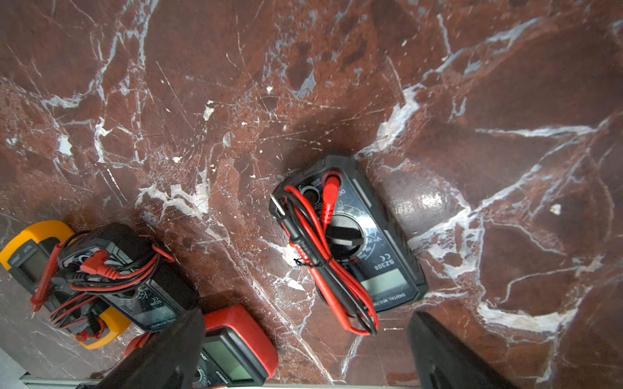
A straight line from the point at (489, 192) to the black multimeter located at (350, 239) would be 9.7 centimetres long.
The direct distance between the point at (410, 376) and the point at (462, 41) works out to 28.1 centimetres.
The camera is separated from the black multimeter located at (350, 239) by 14.2 centimetres.
The point at (189, 136) is at a depth of 17.4 centimetres.
